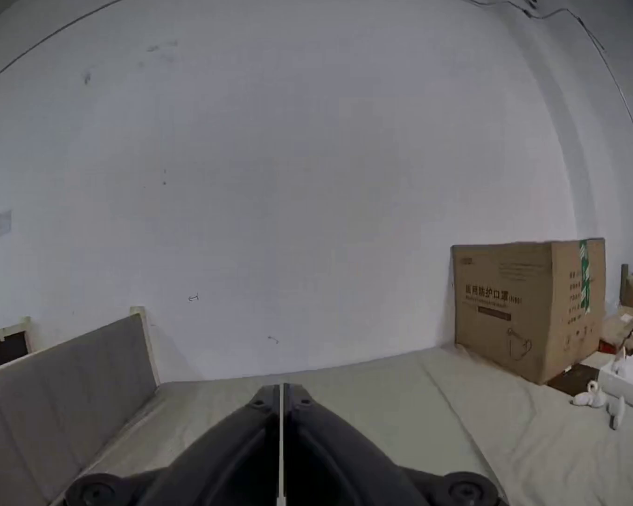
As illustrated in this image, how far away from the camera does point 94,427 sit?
0.475 meters

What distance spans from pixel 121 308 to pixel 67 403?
66.8cm

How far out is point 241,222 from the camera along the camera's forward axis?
1111mm

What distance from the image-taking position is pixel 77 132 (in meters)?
0.970

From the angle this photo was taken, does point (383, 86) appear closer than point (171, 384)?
No

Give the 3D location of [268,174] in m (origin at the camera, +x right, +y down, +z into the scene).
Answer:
(-0.203, -0.353, 1.136)

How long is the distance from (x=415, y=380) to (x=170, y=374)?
1084 mm

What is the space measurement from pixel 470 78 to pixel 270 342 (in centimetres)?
200.1

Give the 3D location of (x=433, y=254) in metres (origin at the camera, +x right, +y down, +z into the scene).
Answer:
(0.583, 0.001, 1.250)

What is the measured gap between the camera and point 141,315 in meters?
0.998

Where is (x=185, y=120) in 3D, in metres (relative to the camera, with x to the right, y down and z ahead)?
(-0.604, -0.662, 1.081)

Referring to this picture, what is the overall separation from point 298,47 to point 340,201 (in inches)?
35.54

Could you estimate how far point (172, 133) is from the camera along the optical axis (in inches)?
42.09

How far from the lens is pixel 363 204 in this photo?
119.8cm

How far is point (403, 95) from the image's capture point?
1.251 metres

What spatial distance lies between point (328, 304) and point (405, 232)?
1.635ft

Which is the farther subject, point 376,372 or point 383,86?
point 383,86

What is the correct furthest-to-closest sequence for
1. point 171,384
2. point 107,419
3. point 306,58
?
point 306,58 → point 171,384 → point 107,419

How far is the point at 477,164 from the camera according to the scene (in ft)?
4.303

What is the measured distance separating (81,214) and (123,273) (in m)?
0.416

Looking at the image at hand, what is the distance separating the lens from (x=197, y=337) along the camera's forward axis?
106.2 centimetres

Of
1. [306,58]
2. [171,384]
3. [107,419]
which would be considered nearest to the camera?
[107,419]
